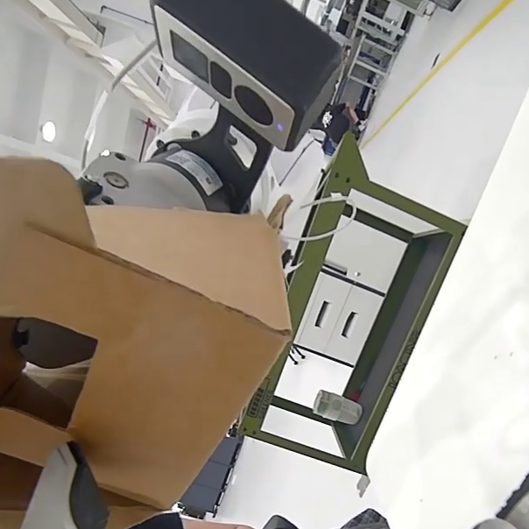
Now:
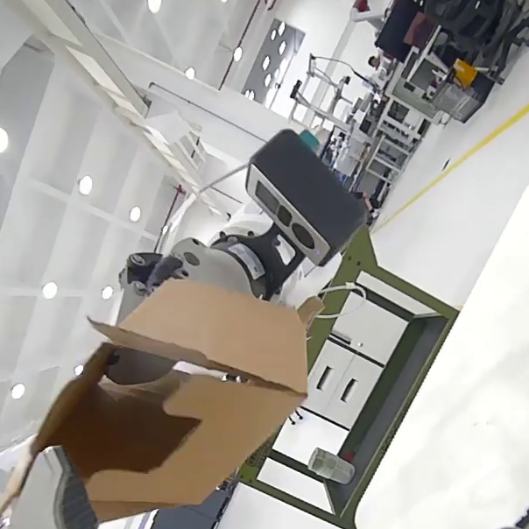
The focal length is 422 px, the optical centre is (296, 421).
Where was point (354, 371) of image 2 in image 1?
[353, 304]
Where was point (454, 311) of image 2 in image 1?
[461, 226]
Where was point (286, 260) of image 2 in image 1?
[248, 161]
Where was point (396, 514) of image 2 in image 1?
[411, 460]
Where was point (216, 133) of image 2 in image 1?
hidden
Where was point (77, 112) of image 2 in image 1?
[28, 51]
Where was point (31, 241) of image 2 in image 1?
hidden
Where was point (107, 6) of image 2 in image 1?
out of view
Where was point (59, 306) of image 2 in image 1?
hidden
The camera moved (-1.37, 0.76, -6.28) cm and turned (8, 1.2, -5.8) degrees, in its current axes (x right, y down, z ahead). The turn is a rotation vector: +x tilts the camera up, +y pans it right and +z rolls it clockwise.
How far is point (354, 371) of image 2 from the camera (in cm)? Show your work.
Match in image 1: (353, 304)
Lens distortion: small
Corrected for the turn = (353, 304) rotated by (-8, -1.2, 5.8) degrees = (351, 371)
Parallax in x = 351 - 354 = -3 px, too small to triangulate
Estimated depth: about 188.3 cm
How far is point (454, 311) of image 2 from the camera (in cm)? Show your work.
Match in image 1: (461, 226)
Lens distortion: too large to triangulate
Estimated depth: about 105.1 cm
